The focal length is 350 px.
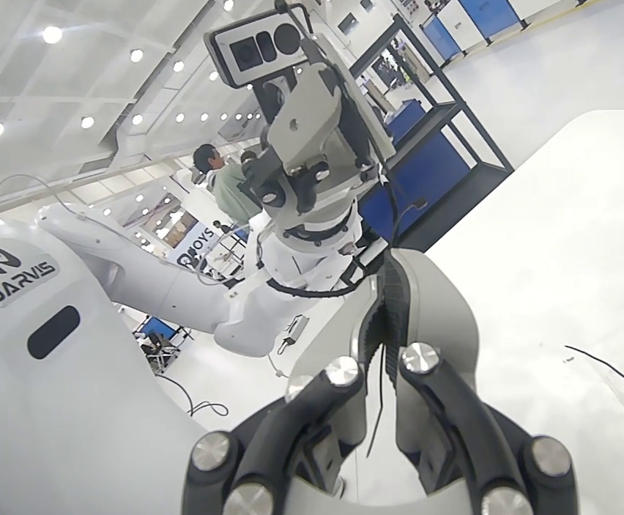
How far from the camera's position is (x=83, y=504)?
30.5cm

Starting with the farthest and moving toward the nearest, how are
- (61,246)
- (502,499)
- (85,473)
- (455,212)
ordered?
1. (455,212)
2. (61,246)
3. (85,473)
4. (502,499)

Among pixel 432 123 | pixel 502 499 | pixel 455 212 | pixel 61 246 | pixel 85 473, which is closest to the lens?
pixel 502 499

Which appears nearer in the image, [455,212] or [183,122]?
[455,212]

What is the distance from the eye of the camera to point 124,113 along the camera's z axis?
6000 mm

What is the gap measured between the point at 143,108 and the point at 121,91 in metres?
0.418

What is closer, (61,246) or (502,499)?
(502,499)

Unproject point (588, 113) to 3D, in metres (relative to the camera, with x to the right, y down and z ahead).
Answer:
(0.558, -0.296, 0.643)

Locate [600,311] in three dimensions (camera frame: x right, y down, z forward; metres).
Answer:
(0.321, 0.060, 0.344)

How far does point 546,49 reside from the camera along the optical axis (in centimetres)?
301.4

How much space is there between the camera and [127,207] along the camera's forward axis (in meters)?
6.001

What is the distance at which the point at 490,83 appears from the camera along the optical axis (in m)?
3.558

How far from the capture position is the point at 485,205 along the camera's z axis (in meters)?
0.709

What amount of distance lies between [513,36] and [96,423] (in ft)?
18.368

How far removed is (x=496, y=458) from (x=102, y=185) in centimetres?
689.6

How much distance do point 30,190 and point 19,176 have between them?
224mm

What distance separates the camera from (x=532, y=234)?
0.530 m

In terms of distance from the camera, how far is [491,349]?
1.422ft

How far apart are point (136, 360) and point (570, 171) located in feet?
2.376

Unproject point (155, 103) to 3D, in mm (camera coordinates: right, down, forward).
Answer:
(-2488, -2451, 6014)

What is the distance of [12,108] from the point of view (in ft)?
13.923

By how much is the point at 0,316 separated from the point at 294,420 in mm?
339
